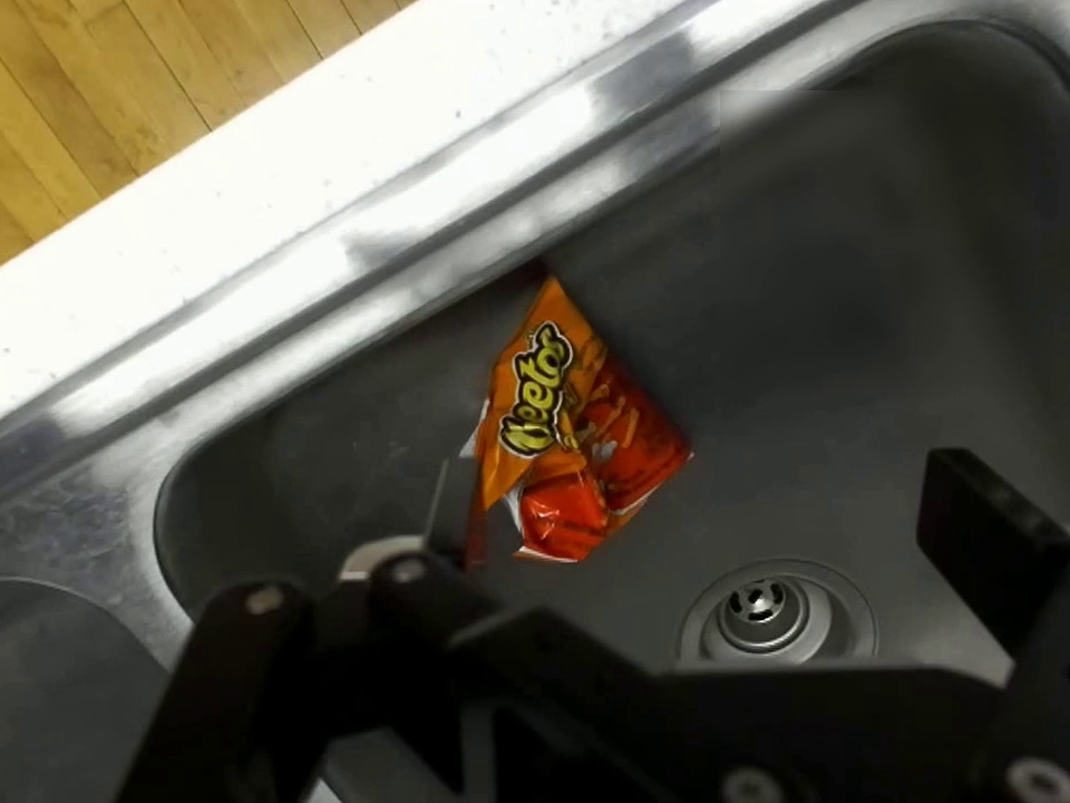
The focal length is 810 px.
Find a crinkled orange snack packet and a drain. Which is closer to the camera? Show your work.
Crinkled orange snack packet: pixel (583, 447), depth ≈ 38.4 cm
Drain: pixel (781, 611), depth ≈ 47.2 cm
Comparison: 38.4 < 47.2
Closer to the camera: crinkled orange snack packet
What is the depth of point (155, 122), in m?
1.055
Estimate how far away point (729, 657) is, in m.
0.485
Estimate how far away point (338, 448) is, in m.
0.413
